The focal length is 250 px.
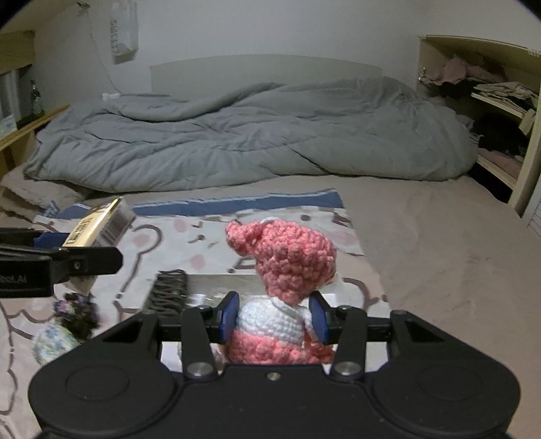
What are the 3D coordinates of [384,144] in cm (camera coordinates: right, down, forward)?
(37.9, -32.1, 78.9)

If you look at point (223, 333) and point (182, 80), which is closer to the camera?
point (223, 333)

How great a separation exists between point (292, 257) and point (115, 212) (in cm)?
12.5

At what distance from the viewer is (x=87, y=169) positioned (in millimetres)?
647

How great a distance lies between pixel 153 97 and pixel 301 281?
123.0 centimetres

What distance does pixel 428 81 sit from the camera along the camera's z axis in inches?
36.82

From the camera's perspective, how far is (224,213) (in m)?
0.623

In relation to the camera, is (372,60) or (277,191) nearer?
(277,191)

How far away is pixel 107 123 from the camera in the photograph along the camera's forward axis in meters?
0.775

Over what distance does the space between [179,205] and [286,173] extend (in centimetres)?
34.5

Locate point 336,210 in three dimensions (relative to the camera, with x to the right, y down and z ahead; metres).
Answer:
(0.145, -0.058, 0.596)

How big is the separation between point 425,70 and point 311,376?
1543mm

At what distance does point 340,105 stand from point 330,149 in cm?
30.8

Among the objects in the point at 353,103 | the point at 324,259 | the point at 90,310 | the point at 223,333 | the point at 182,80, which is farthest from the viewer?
the point at 182,80

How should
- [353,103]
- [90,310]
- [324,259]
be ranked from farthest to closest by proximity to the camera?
[353,103]
[90,310]
[324,259]

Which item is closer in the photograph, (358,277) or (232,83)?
(358,277)

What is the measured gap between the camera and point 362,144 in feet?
2.557

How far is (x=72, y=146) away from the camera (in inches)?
24.98

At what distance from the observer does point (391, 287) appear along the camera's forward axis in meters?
0.446

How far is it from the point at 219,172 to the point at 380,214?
1.603 feet

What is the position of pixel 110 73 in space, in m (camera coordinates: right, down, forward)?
(-0.868, -0.847, 0.896)

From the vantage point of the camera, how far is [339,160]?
2.516 ft

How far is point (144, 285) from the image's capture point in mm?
437
